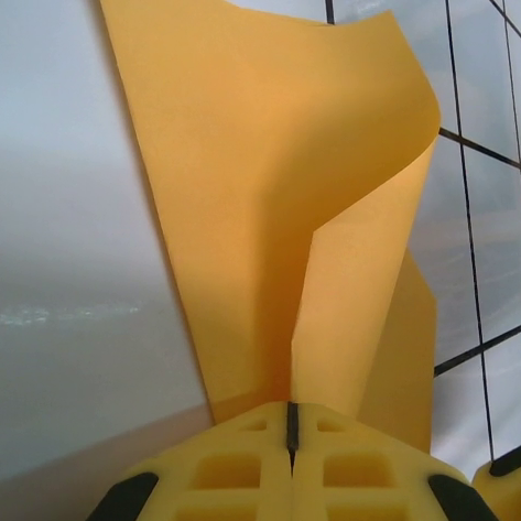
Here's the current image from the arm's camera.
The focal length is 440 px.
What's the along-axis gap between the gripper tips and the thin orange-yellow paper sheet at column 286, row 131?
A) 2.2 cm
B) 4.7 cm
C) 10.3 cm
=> B) 4.7 cm
